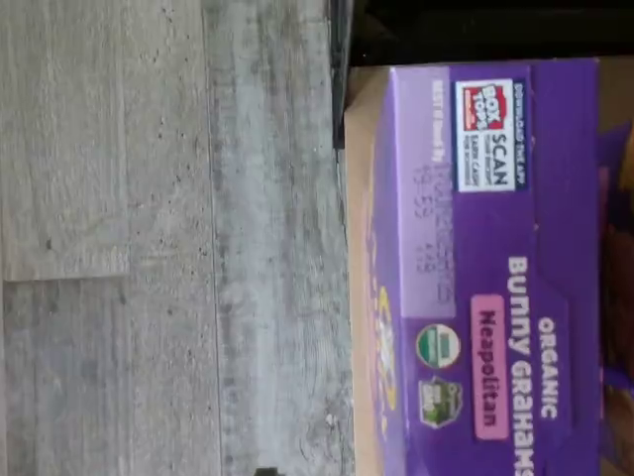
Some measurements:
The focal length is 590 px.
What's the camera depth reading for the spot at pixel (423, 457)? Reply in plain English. From the look of it, the spot at pixel (423, 457) is 13.3 cm from the camera.
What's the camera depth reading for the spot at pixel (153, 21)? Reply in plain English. From the look of it, the spot at pixel (153, 21) is 41.0 cm from the camera.
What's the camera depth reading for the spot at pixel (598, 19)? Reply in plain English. From the look of it, the spot at pixel (598, 19) is 28.3 cm from the camera.
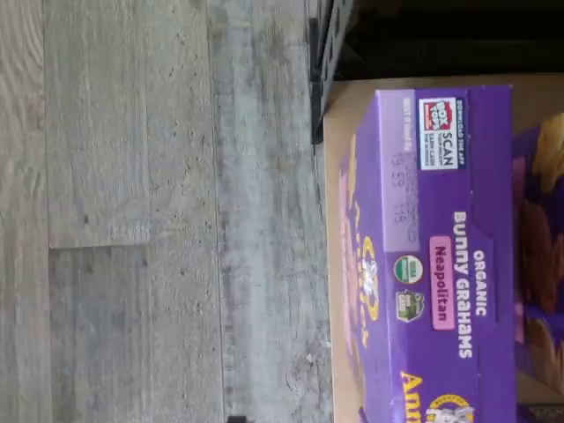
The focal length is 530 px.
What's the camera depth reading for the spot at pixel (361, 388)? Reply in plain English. From the look of it, the spot at pixel (361, 388) is 25.5 cm from the camera.
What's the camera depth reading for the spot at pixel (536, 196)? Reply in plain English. From the look of it, the spot at pixel (536, 196) is 28.1 cm from the camera.
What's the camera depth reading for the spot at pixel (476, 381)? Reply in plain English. From the look of it, the spot at pixel (476, 381) is 18.0 cm from the camera.
